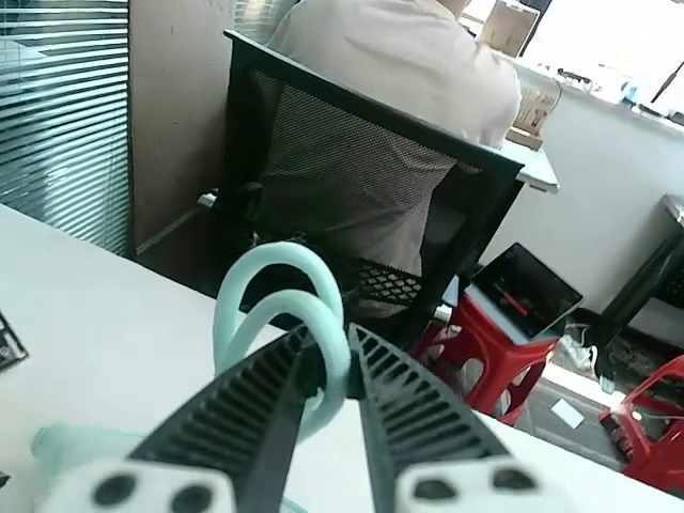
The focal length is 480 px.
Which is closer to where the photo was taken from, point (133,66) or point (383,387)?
Point (383,387)

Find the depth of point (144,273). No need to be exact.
0.61 meters

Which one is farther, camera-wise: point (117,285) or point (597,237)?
Point (597,237)

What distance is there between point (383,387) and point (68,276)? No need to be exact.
0.56 meters

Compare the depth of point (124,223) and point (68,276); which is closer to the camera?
Point (68,276)

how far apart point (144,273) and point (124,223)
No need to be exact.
0.85 meters

